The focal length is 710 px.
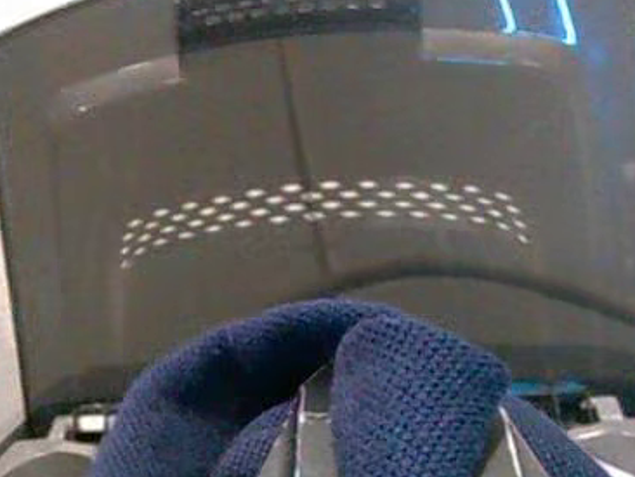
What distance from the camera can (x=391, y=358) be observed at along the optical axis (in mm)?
81

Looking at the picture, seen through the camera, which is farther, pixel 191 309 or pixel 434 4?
pixel 191 309

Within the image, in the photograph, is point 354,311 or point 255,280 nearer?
point 354,311

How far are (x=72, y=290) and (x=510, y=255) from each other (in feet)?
0.962

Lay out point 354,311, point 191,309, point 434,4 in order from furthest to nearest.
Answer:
1. point 191,309
2. point 434,4
3. point 354,311

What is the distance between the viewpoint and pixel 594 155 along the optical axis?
43.4cm

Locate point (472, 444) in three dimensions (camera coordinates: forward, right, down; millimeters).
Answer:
(75, 17, 22)

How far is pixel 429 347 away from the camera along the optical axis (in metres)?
0.081

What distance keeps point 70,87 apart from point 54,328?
16.3 cm

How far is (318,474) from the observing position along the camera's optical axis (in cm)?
7.5

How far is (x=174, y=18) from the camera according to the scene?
1.416 ft

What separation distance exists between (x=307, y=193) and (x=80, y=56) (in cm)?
16.8

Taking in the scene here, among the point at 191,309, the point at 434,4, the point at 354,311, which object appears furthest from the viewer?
the point at 191,309

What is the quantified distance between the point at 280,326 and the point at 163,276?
0.382 meters

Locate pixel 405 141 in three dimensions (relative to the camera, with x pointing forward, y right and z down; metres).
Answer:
(0.439, 0.054, -0.059)

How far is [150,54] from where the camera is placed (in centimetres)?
43.9

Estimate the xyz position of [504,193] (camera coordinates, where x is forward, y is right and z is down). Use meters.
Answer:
(0.444, 0.116, -0.028)

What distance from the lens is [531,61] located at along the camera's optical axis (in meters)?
0.424

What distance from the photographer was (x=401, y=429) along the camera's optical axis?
7.3 cm

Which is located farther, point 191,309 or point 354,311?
point 191,309

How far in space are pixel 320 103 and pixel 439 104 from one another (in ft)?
0.237

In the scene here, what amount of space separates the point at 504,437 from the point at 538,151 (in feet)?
1.250

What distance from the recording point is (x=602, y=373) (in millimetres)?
455
